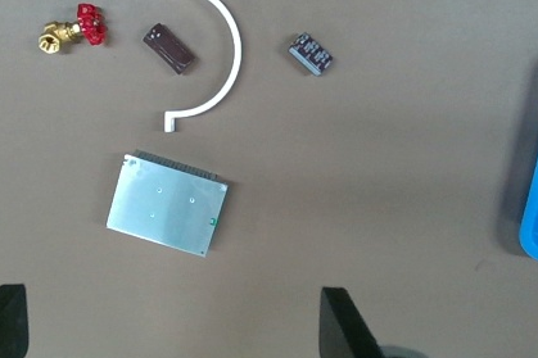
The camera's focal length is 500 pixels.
Prompt: Compute the depth of the silver box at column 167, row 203 in camera coordinates.
A) 155.6 cm
B) 61.1 cm
C) 38.3 cm
D) 97.5 cm
Response: B

Prompt: Does the direction the gripper faces take it within 4 cm of the silver box?
A) No
B) Yes
Response: A

